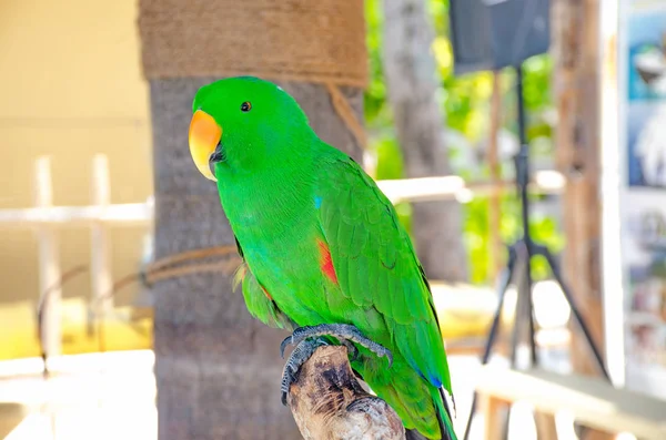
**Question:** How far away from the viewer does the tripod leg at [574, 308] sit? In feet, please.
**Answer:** I'd estimate 12.2 feet.

